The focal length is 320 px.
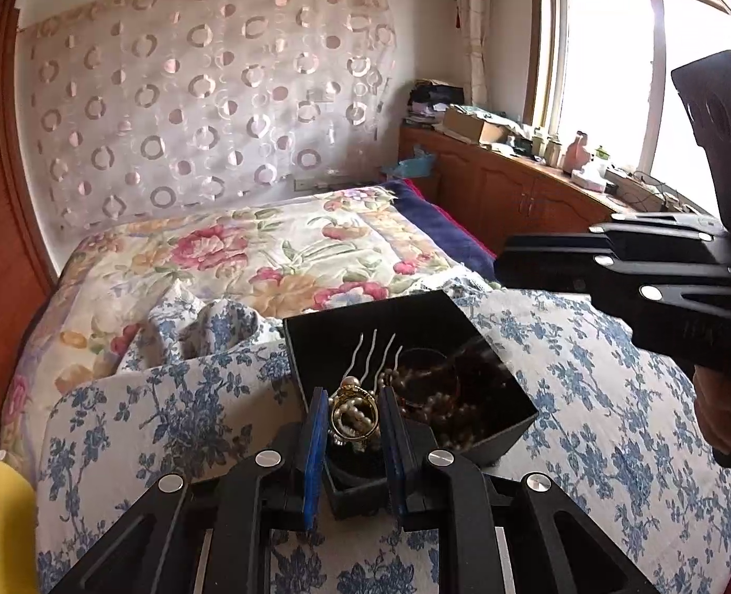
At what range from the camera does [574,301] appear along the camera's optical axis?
1.160ft

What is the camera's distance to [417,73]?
1.82 m

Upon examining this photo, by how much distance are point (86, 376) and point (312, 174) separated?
1789 mm

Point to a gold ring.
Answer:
(352, 418)

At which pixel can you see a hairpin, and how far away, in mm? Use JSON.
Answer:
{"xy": [370, 353], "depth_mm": 237}

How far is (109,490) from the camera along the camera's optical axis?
141 mm

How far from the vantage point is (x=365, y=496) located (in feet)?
0.44

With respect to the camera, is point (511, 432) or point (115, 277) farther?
point (115, 277)

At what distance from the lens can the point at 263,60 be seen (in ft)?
4.61

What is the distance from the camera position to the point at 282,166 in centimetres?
185.7

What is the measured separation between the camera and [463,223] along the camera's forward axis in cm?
176.2

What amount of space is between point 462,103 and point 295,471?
2.28m

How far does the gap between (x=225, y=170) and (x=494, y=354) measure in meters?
1.94

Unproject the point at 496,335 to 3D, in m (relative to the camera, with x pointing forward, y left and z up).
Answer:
(0.296, -0.129, -0.037)

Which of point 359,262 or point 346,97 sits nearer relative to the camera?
point 359,262

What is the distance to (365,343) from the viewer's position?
0.24m

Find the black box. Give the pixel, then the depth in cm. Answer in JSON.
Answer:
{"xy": [495, 436], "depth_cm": 14.9}

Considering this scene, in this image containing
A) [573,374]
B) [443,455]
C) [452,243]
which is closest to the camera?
[443,455]

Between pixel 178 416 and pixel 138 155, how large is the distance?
1875mm

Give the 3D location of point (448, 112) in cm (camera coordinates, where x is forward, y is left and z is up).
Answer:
(163.9, -49.3, 109.3)
